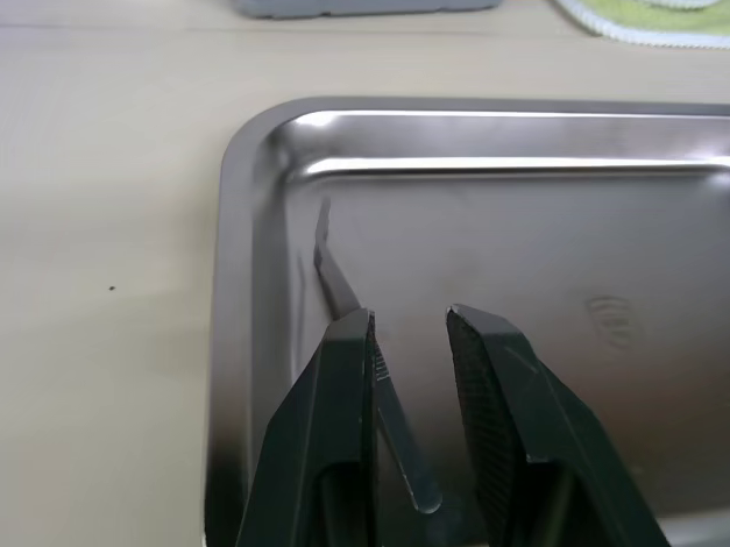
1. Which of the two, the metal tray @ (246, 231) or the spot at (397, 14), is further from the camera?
spot at (397, 14)
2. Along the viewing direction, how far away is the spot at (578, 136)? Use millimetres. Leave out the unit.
240
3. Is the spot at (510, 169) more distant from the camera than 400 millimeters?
Nope.
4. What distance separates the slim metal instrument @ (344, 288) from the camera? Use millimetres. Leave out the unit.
180
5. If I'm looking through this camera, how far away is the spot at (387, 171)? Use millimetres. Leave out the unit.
229
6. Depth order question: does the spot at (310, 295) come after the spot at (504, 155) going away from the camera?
Nope.
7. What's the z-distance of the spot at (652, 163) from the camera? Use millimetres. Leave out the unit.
256
